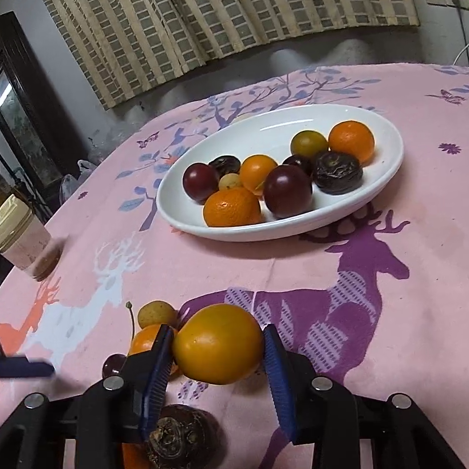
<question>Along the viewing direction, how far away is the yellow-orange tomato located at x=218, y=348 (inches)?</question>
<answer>I'd estimate 4 inches.</answer>
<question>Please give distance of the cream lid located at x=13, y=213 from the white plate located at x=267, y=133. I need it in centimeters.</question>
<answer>My estimate is 37 centimeters.</answer>
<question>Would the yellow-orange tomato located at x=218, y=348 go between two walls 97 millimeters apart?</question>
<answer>Yes.</answer>
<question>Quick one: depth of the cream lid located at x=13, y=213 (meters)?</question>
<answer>0.30 meters or so.</answer>
